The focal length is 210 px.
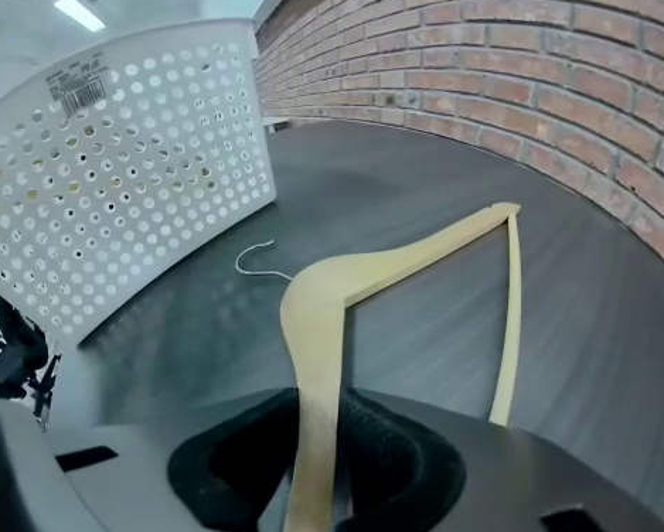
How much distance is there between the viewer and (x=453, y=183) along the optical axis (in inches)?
11.22

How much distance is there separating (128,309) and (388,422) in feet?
0.820

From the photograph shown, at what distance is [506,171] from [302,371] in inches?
18.37

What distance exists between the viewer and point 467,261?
6.59 inches

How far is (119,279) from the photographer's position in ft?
0.502

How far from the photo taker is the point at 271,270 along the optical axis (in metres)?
0.182

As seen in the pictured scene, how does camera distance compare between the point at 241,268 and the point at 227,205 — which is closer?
the point at 241,268

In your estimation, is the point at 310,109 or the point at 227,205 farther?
the point at 310,109

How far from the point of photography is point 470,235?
0.183 metres

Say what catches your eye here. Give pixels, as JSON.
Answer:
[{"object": "wooden hanger", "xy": [313, 378]}]

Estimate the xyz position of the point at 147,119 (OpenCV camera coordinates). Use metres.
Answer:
(-0.150, -0.127, 0.124)

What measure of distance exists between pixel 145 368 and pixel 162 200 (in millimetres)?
150

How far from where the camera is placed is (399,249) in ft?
0.568

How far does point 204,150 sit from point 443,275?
24.5 centimetres

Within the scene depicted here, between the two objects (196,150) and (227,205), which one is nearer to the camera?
(196,150)

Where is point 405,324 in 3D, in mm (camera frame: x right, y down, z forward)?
(48, 38, 132)

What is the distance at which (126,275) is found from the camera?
0.158 meters

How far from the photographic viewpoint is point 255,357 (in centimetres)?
12.5
